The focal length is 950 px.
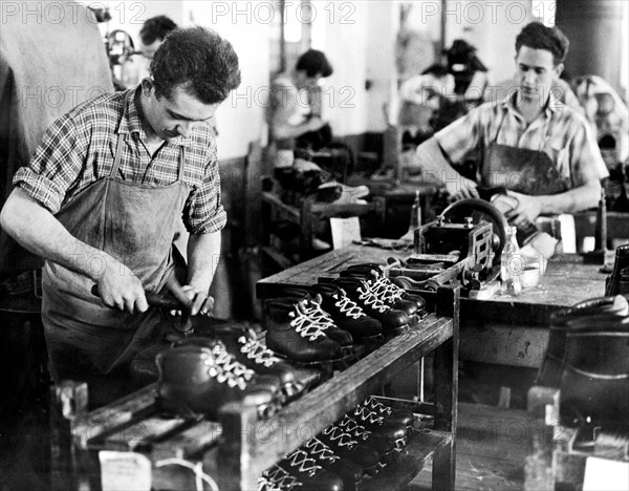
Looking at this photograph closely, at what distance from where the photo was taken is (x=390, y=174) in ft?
26.9

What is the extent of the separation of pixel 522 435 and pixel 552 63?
6.94 ft

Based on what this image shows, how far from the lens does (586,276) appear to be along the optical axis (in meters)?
4.09

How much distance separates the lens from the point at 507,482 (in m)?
3.52

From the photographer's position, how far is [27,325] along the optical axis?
12.5 feet

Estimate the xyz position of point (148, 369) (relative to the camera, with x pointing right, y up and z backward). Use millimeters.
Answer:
(-438, -327, -2502)

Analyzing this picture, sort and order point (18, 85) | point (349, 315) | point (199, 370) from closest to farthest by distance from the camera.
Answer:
point (199, 370)
point (349, 315)
point (18, 85)

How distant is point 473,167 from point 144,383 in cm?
324

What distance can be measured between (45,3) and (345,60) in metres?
8.40

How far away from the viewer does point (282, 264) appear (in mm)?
6141

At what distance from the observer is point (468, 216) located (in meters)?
3.97

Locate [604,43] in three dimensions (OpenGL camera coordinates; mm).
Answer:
(2712, 1888, -8891)

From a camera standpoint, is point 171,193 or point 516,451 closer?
point 171,193

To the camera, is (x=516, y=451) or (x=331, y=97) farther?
(x=331, y=97)

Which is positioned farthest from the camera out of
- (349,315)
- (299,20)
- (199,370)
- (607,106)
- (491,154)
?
(299,20)

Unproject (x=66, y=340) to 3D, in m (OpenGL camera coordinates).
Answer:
(-0.80, -0.31, -3.08)

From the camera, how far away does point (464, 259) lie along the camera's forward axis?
355cm

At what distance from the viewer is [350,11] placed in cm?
1223

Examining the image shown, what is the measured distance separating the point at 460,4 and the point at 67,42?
9.72m

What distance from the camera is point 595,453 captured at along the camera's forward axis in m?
2.07

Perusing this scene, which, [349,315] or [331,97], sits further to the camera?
[331,97]

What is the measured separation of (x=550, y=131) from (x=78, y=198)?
3.05m

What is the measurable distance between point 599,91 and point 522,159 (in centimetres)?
392
